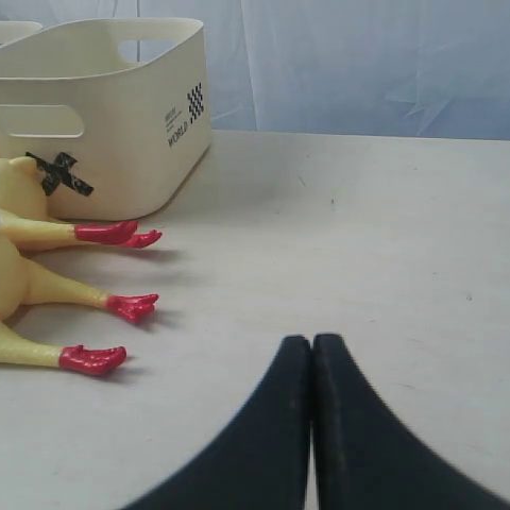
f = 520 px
**Question:** Give me the side offset to the red feet @ (81, 360), measured from the fingertips. Roughly is fine.
**Answer:** Left by 6 in

**Question:** How far away does the chicken @ (12, 220) sit from the point where this was shot? Roughly is fine.
**Answer:** Approximately 16 in

**Question:** how much further does the gripper need to advance to be level with the red feet @ (81, 360)
Roughly is fine.
**Answer:** Approximately 8 in

**Question:** In which lateral direction, left or right, does the chicken @ (12, 220) sit relative to the gripper?
**Answer:** Left

